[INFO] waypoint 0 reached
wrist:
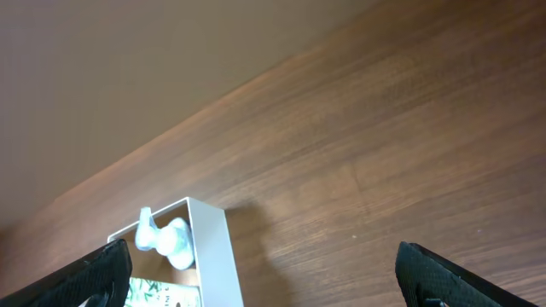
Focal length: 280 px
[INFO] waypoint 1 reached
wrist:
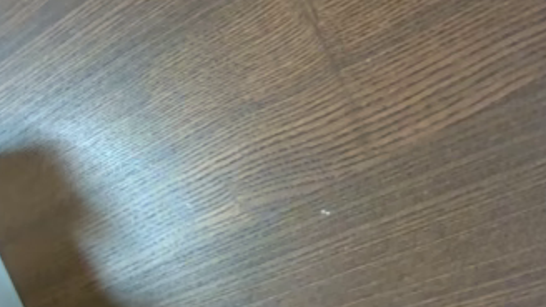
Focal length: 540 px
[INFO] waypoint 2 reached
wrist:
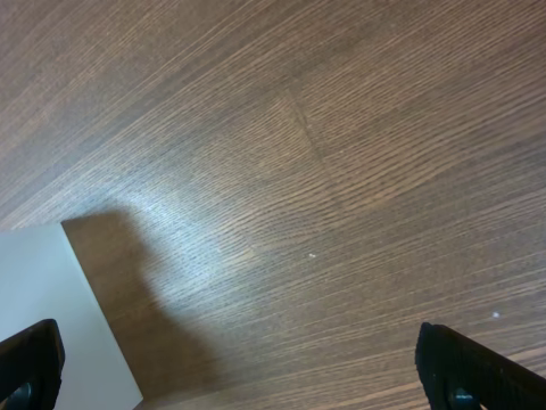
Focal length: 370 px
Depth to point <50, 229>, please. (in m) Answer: ~0.33 meters.
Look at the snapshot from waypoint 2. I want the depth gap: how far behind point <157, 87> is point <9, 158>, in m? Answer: ~0.06 meters.
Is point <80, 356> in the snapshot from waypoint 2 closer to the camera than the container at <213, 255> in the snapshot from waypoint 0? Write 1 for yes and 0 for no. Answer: 1
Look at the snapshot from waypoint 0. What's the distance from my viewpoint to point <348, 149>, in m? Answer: ~0.47 meters.
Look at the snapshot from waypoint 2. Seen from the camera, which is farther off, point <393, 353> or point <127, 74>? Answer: Point <127, 74>.
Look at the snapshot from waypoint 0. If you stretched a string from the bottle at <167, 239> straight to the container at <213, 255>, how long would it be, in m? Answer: ~0.08 meters.
